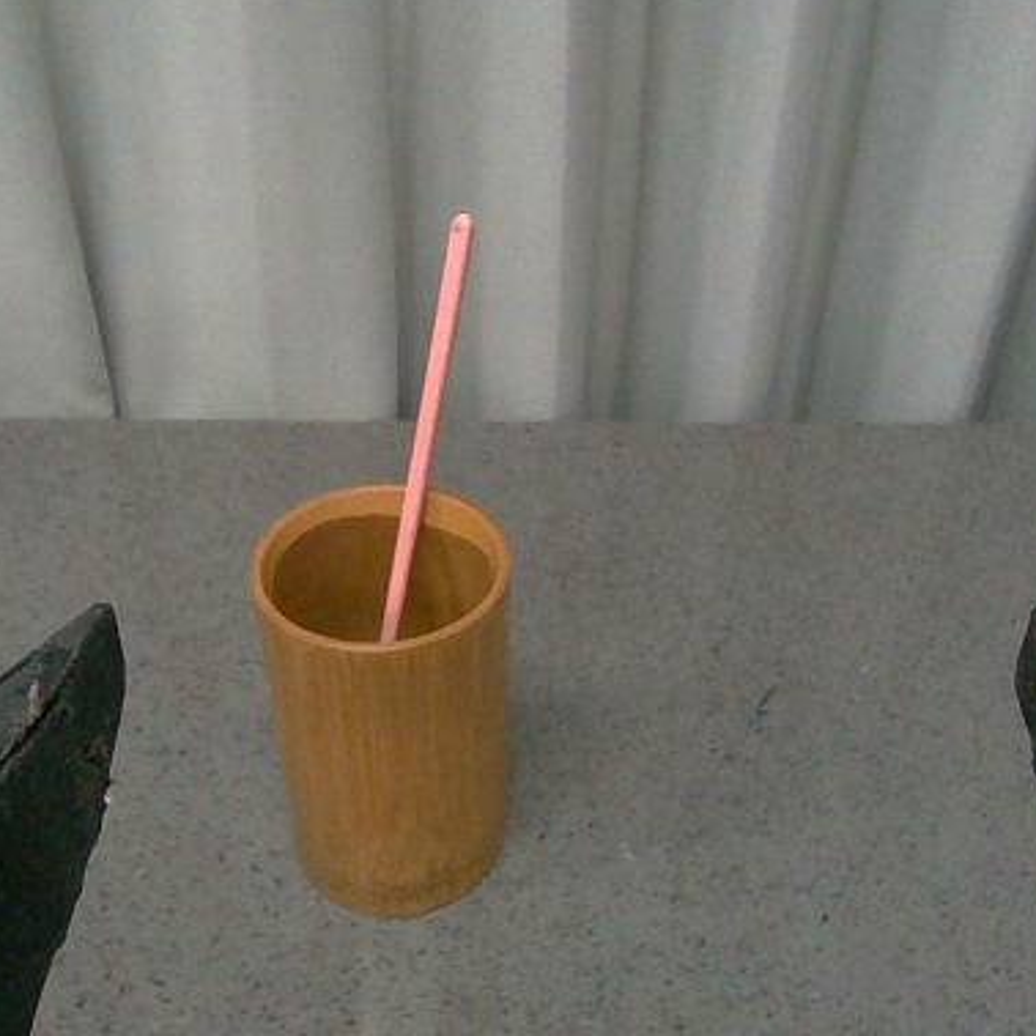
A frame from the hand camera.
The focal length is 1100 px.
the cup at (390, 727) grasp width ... 7 cm
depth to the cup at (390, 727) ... 33 cm
